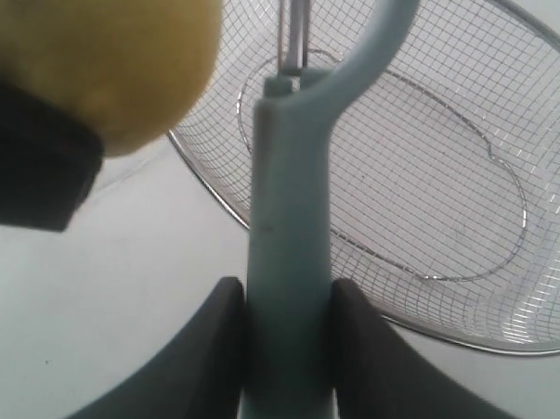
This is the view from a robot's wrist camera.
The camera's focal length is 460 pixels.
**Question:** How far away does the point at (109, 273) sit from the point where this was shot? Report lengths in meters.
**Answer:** Approximately 0.28 m.

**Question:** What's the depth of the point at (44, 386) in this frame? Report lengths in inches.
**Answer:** Approximately 10 in.

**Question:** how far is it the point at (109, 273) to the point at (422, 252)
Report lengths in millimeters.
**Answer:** Approximately 195 mm.

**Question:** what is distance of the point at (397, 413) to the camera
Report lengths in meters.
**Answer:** Approximately 0.06 m.

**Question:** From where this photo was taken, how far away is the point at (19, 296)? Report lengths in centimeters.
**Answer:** Approximately 28 cm.

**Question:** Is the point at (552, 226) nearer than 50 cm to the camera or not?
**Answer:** Yes.

